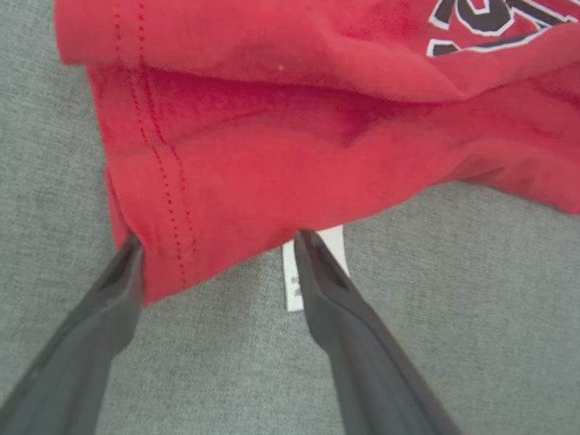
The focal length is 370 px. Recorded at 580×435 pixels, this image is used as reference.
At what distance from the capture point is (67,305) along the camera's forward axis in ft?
0.304

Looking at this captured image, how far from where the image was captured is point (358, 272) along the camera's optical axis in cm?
13.8

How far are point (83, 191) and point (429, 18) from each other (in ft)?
0.484

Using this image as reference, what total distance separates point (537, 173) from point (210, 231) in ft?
0.503

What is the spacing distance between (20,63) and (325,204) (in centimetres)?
10.2

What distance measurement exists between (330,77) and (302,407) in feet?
0.347

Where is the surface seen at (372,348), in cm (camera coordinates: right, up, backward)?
(1.5, -2.5, -7.4)

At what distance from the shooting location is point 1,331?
0.085m

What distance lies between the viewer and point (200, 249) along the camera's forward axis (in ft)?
0.334

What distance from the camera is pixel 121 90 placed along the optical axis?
0.328ft

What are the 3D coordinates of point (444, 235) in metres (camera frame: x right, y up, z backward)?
(0.060, -0.007, -0.160)

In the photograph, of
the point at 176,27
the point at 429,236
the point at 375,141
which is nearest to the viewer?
the point at 176,27

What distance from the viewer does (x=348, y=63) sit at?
0.331ft

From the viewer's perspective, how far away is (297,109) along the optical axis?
0.126 meters

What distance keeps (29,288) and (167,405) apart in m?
0.053

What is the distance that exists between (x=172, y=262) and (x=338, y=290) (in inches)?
1.78

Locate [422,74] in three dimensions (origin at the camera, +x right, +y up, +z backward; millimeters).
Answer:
(41, 45, -122)

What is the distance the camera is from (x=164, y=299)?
0.105 metres

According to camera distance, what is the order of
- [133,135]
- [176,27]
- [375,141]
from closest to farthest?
[176,27] < [133,135] < [375,141]

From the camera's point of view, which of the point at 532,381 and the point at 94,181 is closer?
the point at 94,181

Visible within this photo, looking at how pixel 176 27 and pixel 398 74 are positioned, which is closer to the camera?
pixel 176 27

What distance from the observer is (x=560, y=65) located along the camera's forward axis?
0.521 feet
